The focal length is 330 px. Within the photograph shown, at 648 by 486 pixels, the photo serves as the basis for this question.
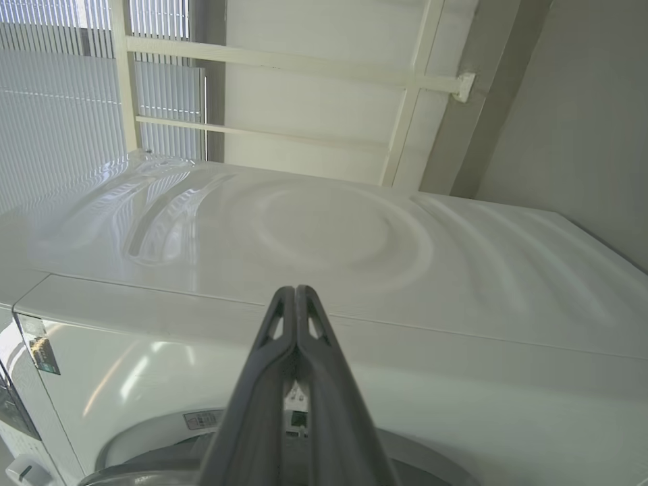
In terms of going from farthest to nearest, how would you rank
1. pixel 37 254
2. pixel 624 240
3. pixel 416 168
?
pixel 416 168 > pixel 624 240 > pixel 37 254

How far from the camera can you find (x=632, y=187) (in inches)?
20.77

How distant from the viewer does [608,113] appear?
584 millimetres

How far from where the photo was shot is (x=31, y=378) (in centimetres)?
25.1

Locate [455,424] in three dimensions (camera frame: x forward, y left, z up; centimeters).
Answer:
(24.7, -9.2, -12.9)

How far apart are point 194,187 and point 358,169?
2.055 ft

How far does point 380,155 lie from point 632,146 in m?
0.560

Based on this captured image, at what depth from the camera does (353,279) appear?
0.318 meters

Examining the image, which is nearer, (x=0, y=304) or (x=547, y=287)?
(x=0, y=304)

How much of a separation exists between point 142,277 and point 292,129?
0.770 metres

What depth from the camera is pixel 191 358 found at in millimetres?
230

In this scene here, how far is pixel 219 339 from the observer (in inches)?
9.11

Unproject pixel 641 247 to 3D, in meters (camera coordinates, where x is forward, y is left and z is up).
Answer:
(0.499, -0.439, -0.006)

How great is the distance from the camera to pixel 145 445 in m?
0.276

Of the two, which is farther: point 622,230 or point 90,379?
point 622,230

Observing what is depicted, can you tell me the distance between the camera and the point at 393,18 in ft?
2.798

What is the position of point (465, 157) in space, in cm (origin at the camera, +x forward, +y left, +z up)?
(88.7, -35.3, 21.5)

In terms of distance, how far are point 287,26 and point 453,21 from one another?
430mm

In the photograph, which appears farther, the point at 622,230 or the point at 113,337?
the point at 622,230

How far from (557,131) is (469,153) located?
20.5 centimetres

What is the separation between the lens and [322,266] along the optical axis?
1.082 feet

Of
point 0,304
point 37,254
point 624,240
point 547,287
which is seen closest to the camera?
point 0,304

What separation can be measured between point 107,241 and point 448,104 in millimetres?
940
